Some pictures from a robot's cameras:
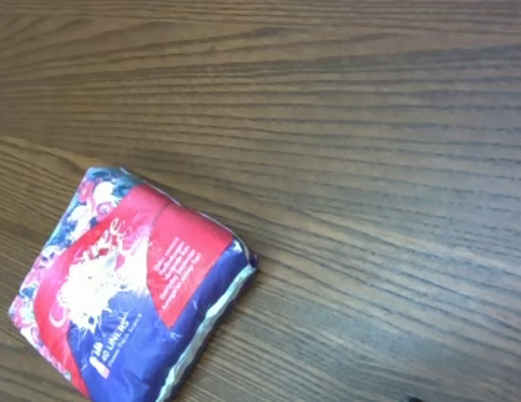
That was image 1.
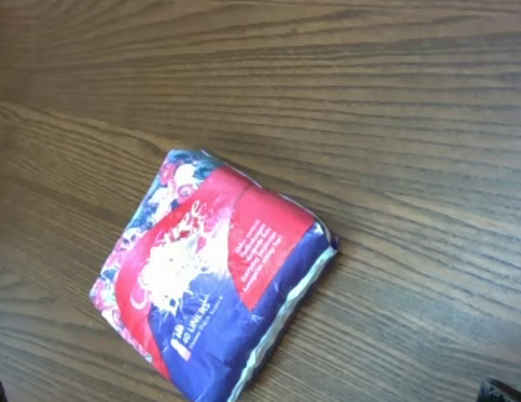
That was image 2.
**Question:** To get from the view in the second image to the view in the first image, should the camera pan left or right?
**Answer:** right

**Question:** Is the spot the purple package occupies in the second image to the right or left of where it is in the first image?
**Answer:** right

